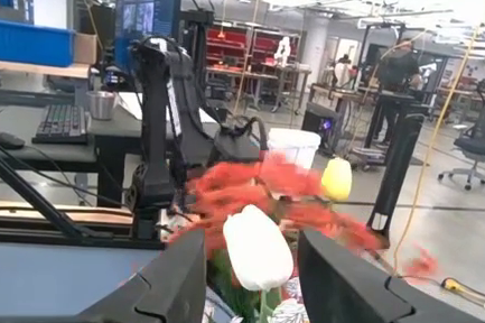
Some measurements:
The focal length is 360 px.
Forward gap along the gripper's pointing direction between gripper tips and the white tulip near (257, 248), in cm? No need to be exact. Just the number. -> 8
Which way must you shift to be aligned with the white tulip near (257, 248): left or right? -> right
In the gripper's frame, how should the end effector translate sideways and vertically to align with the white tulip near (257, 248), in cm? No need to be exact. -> right by 1, down by 5
